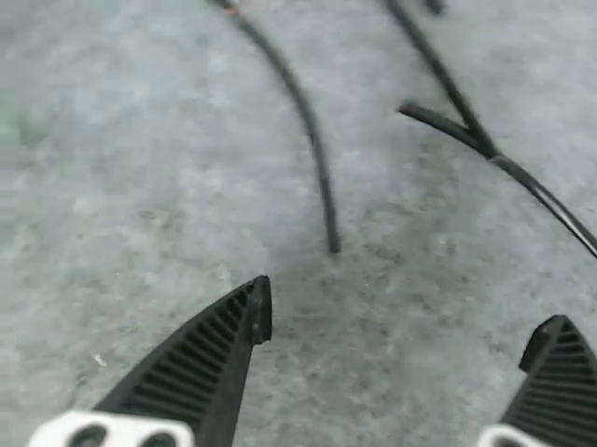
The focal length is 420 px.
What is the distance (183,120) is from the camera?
0.156 meters

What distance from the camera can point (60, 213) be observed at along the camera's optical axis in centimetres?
14.7

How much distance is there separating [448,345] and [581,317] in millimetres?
62

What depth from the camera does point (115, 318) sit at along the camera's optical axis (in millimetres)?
147

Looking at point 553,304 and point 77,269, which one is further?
point 553,304

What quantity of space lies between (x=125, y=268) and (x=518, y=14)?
195 mm

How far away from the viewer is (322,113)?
0.166m

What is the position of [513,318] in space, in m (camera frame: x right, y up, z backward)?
(0.083, -0.038, -0.172)

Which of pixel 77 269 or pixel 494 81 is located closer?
pixel 77 269

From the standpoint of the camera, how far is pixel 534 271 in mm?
176

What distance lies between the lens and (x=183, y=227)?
0.502 ft

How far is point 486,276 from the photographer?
17.2cm

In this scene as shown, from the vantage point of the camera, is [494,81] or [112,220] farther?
[494,81]

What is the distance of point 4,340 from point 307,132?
0.128 metres

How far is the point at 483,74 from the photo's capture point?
0.180 metres

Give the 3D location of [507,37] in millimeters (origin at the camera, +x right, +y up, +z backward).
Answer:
(87, 81, -184)

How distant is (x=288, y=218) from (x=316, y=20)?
0.264 feet

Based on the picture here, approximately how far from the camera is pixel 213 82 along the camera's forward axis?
15.9 centimetres

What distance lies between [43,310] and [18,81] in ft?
0.265

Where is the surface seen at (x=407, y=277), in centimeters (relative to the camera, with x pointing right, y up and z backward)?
(3.9, -2.1, -16.6)

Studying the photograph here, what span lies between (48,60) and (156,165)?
0.173ft
